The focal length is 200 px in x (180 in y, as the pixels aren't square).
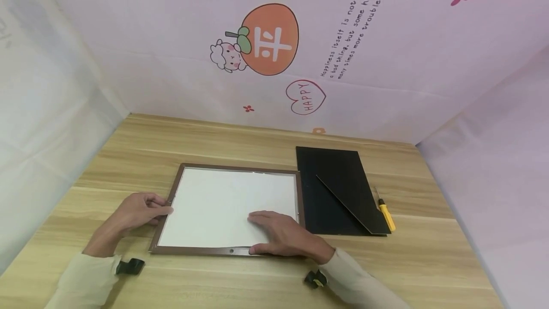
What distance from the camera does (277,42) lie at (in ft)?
1.408

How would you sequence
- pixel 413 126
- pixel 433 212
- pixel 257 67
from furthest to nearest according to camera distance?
pixel 413 126 > pixel 433 212 > pixel 257 67

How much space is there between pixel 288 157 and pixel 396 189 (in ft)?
1.080

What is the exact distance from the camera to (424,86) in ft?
1.670

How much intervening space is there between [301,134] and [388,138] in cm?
31.1

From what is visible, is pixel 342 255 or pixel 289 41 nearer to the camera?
pixel 342 255

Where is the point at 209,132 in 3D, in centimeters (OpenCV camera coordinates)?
(-18.5, -7.5, 63.1)

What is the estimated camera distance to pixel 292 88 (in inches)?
21.22

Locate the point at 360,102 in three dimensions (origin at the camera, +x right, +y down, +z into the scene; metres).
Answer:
(0.253, -0.161, 0.567)

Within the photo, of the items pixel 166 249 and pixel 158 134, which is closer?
pixel 166 249

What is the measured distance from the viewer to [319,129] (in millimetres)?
691

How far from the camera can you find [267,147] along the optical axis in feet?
2.068

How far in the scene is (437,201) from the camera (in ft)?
1.915

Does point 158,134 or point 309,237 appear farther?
point 158,134

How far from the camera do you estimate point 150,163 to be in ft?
1.800

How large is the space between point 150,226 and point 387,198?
617 mm

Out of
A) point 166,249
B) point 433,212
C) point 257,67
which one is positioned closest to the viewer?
point 166,249

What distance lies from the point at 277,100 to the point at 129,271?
1.775ft

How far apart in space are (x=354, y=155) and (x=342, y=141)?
7.0cm

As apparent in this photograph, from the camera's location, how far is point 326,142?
69.9 centimetres

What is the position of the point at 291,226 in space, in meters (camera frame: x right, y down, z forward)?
(0.046, 0.163, 0.413)

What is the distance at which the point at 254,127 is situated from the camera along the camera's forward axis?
0.684 m

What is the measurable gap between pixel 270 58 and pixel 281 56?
0.027m
